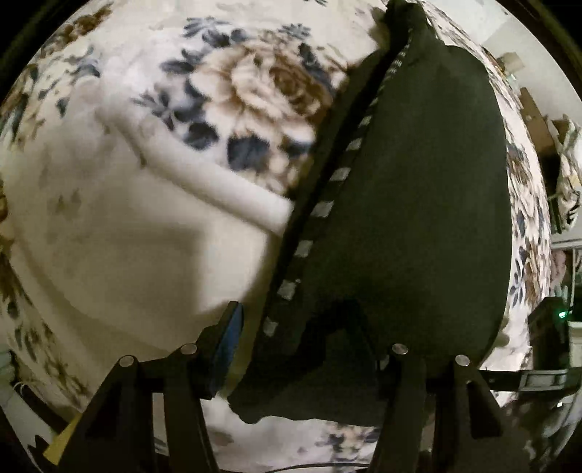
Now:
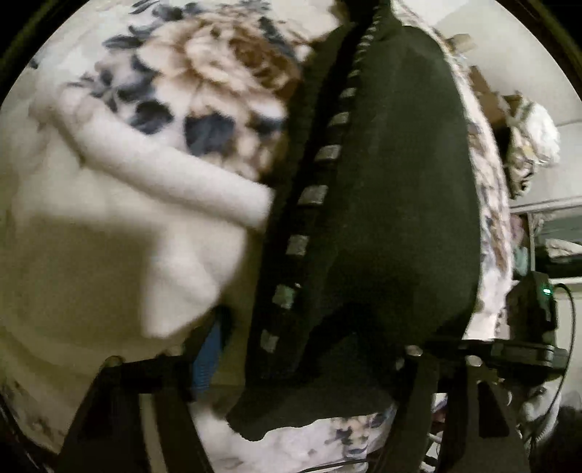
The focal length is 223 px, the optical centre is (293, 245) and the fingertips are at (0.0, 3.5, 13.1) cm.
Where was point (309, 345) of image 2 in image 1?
[305, 335]
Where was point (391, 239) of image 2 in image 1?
[397, 252]
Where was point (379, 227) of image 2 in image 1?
[385, 241]
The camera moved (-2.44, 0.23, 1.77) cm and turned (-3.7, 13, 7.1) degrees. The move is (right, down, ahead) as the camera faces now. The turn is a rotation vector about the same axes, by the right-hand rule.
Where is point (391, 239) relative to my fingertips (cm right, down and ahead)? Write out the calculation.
Same point in image 1: (397, 252)
Lens distortion: small
Without the rotation = (397, 252) rotated by (3.7, -13, -7.1) degrees = (340, 229)
Parallax in x = 340 - 391 = -51 px
Pixels from centre = 340 - 293 = 47 px
Depth = (focal length * move right - pixels from centre * move ahead) / parallax = (223 * (-2.44) - 47 * 1.77) / (-51) = (-544.12 - 83.19) / (-51) = -627.31 / (-51) = 12.3 cm
Right of the camera ~ 5.8 cm
Down from the camera ~ -0.4 cm
Offset = (right, down, depth) - fingertips = (5.8, -0.4, 12.3) - (0.0, 3.5, 13.1) = (5.8, -3.9, -0.8) cm
Between the fingers? no
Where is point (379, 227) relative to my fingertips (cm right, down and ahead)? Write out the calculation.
Same point in image 1: (385, 241)
Lens distortion: small
Without the rotation = (385, 241) rotated by (3.7, -13, -7.1) degrees = (328, 220)
Parallax in x = 328 - 379 = -51 px
Pixels from centre = 328 - 293 = 35 px
Depth = (focal length * move right - pixels from centre * move ahead) / parallax = (223 * (-2.44) - 35 * 1.77) / (-51) = (-544.12 - 61.95) / (-51) = -606.07 / (-51) = 11.9 cm
Right of the camera ~ 4.9 cm
Down from the camera ~ -1.0 cm
Offset = (right, down, depth) - fingertips = (4.9, -1.0, 11.9) - (0.0, 3.5, 13.1) = (4.9, -4.5, -1.2) cm
Between the fingers? no
